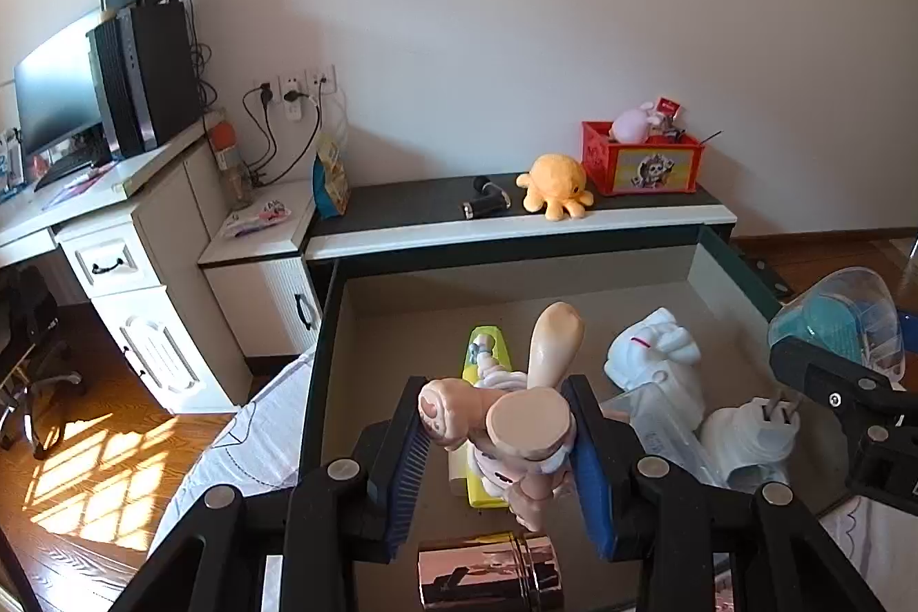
Give me the direct distance from the red crate seen at [641, 159] to the open box seen at [703, 273]. Roughly is fine. 0.91 m.
the orange plush octopus seen at [558, 186], width
Roughly is fine. 0.17 m.
The rose-gold case seen at [489, 580] from the white plug adapter seen at [755, 435], distance? Roughly is fine. 0.13 m.
Please report the distance between the lens and the rose-gold case seen at [489, 580]. Roughly is fine. 0.13 m.
